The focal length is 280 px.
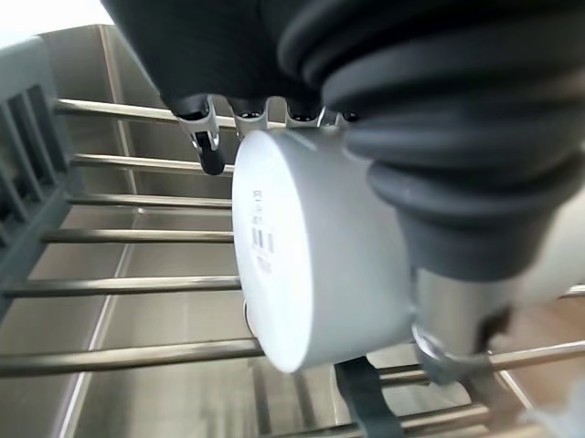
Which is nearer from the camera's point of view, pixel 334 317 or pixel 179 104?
pixel 334 317

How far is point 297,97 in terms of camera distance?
0.292 ft

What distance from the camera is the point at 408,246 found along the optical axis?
2.84 inches

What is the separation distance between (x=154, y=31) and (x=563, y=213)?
13.2 centimetres

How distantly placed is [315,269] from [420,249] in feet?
0.091

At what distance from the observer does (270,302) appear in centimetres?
10.5

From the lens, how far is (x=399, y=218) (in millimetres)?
67

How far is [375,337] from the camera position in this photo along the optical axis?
8.8 centimetres

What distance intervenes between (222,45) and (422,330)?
0.092 metres

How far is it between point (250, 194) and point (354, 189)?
0.043 m

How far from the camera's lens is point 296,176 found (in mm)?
83

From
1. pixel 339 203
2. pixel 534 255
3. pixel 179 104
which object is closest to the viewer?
pixel 534 255

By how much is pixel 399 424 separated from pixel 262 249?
7.3cm

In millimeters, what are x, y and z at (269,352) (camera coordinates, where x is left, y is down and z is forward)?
(11, 47, 112)

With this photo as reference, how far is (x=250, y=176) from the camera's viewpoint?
10.7 cm

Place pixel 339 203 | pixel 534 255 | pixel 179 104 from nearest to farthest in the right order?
pixel 534 255
pixel 339 203
pixel 179 104

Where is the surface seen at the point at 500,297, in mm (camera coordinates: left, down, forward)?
(-47, 15, 66)

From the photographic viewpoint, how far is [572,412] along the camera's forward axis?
0.509ft

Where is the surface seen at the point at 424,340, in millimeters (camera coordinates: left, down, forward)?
(-36, 30, 79)

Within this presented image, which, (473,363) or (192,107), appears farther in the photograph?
(192,107)

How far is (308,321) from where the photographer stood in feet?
0.269

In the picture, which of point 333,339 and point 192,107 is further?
point 192,107
